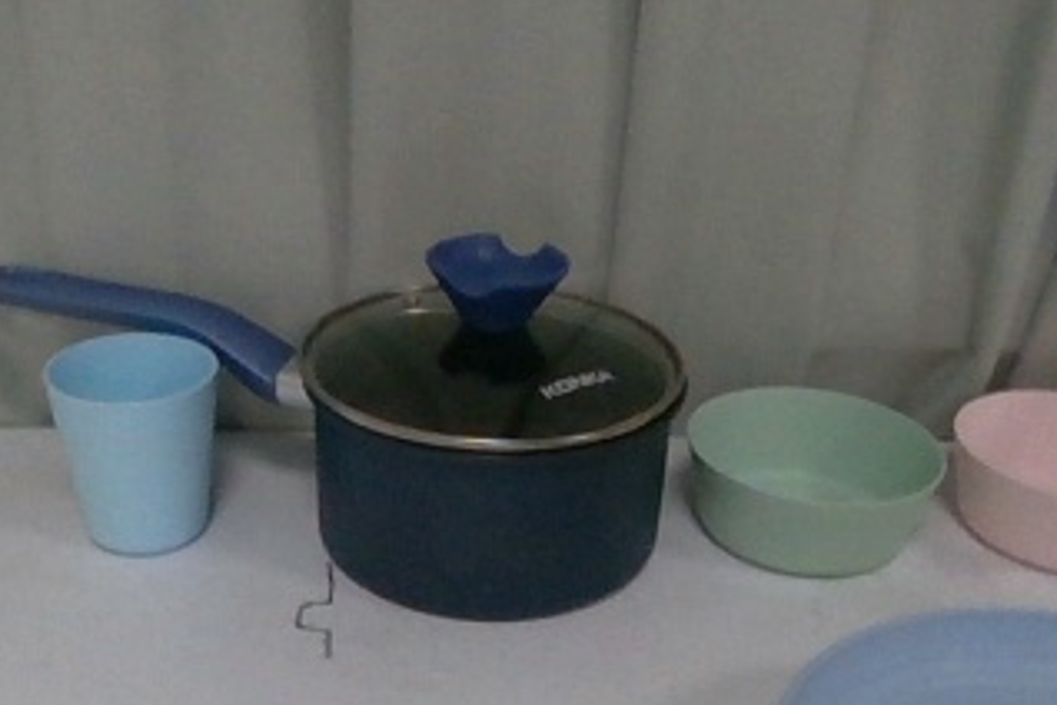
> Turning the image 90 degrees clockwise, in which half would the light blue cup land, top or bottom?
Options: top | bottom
top
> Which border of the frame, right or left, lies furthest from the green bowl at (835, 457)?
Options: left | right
left
